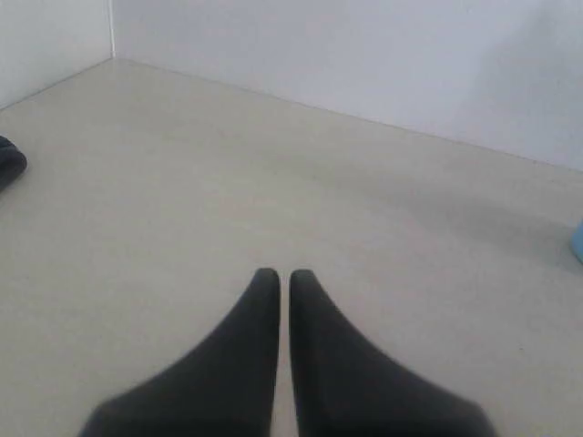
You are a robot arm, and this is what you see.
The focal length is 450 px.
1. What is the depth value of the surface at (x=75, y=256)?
It's 36.4 cm away.
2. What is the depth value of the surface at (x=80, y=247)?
It's 37.4 cm away.
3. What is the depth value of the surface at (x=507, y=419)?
It's 30.7 cm away.
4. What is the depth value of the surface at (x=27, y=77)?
It's 60.2 cm away.
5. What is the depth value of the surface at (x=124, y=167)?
It's 48.0 cm away.
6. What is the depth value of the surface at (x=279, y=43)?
It's 67.4 cm away.
